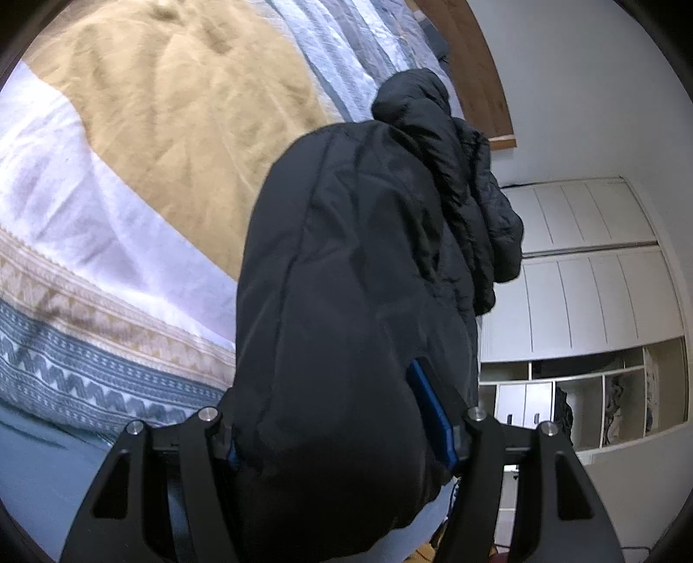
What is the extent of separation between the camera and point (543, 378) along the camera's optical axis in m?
1.316

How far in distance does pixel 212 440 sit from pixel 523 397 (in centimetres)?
181.7

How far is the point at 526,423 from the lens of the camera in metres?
1.215

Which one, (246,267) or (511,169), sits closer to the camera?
(246,267)

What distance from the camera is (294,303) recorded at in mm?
92

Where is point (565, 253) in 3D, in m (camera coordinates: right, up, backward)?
(1.669, 0.287, -1.499)

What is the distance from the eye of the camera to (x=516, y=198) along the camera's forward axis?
1919 millimetres

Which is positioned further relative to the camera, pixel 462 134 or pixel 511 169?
pixel 511 169

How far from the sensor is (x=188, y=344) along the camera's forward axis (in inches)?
3.26

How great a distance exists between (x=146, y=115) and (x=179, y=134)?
19 mm

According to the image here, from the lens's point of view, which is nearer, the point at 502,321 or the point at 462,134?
the point at 462,134

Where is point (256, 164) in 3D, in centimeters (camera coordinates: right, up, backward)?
(-4.3, 6.2, -11.6)

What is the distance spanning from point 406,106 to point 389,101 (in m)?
0.018

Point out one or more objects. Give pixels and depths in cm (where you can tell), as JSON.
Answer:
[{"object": "striped duvet", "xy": [151, 131], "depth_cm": 6.9}, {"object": "black puffer jacket", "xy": [346, 282], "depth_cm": 10.0}, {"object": "white wardrobe", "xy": [597, 260]}, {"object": "wooden headboard", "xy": [477, 64]}]

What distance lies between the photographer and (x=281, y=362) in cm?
8.3

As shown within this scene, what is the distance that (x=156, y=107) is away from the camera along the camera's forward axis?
0.071m

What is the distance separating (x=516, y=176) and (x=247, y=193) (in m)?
2.561

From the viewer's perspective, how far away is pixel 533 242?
5.514ft
